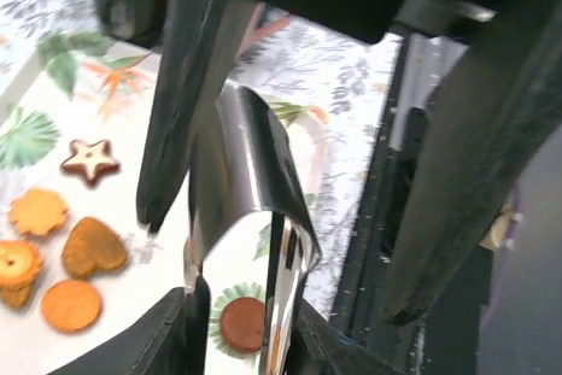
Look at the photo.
How far does the TCP still need to travel forward to reach the level of the orange biscuit located at (72, 305)? Answer in a sentence.
The along-axis distance from the fingertips to the orange biscuit located at (72, 305) works out to 11.0 cm.
Should the TCP slide left or right to align with the orange biscuit located at (72, 305)? Answer in a sentence.
With respect to the fingers, the orange biscuit located at (72, 305) is located on the left.
